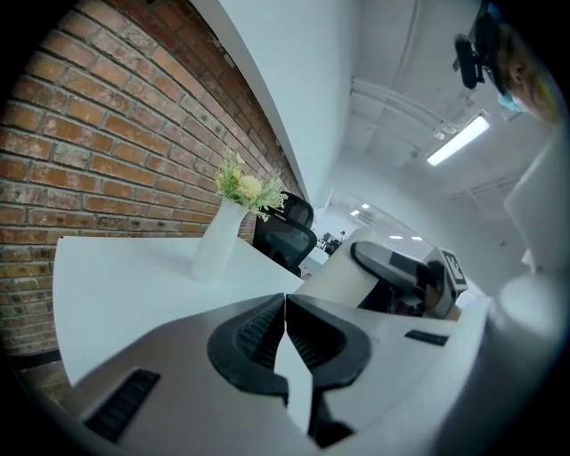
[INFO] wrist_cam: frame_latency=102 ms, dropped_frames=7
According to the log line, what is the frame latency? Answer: 102 ms
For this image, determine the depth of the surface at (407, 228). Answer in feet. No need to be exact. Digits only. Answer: 8
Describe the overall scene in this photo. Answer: A gripper with black fingers is in the foreground, in front of a white table that holds a vase of flowers. A brick wall runs along the left, and a dark office chair stands behind the table. On the right there is another pale device with black parts, and a person wearing something dark on their head is partly visible at the top right under a lit ceiling.
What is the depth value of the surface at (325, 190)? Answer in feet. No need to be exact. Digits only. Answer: 9
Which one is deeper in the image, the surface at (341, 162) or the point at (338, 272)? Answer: surface at (341, 162)
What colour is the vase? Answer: White
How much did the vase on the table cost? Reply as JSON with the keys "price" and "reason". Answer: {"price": null, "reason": "The photo doesn't show what the vase cost, so I can't tell."}
